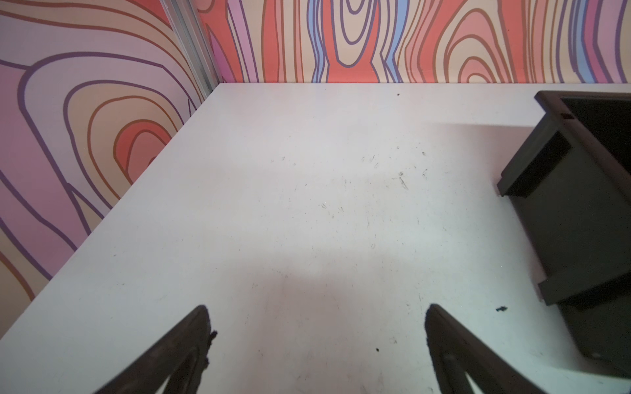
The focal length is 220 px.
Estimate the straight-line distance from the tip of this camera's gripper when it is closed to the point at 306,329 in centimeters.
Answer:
7.4

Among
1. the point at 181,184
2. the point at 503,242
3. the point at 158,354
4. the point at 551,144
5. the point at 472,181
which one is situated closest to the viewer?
the point at 158,354

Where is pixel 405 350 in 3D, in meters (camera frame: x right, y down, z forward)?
(0.057, 0.096, 0.144)

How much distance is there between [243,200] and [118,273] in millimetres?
119

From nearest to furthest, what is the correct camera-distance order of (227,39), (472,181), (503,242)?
(503,242) < (472,181) < (227,39)

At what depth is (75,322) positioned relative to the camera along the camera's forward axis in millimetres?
171

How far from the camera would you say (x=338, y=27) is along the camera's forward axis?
0.358 m

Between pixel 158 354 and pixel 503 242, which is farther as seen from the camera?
pixel 503 242

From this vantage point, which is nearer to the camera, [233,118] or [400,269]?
[400,269]

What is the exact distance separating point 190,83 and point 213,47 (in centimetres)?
7.7

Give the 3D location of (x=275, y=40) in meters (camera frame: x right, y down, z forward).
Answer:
(-0.074, -0.250, 0.386)

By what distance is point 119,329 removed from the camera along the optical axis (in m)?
0.166

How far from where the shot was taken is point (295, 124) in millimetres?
312

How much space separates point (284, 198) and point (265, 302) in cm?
9.6

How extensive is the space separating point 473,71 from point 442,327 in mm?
431

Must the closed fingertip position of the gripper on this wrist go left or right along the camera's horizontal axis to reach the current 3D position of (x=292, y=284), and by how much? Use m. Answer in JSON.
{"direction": "left", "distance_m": 0.019}

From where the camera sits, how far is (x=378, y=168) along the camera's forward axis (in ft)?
0.810

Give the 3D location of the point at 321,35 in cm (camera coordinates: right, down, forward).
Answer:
(0.8, -24.8, 37.0)

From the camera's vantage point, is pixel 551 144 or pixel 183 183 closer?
pixel 551 144

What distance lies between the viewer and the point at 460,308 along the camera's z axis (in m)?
0.155

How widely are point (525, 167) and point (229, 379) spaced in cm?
26.2

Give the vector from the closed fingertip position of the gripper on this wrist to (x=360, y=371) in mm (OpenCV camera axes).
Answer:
(28, 54, 45)

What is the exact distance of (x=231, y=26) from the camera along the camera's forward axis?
15.08 inches

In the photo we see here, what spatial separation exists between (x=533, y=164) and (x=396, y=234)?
0.379 feet

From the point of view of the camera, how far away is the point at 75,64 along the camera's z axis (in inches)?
9.65

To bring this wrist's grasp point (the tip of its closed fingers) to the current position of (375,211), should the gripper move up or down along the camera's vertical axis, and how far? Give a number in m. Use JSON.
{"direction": "up", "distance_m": 0.034}

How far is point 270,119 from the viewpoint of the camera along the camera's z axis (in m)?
0.325
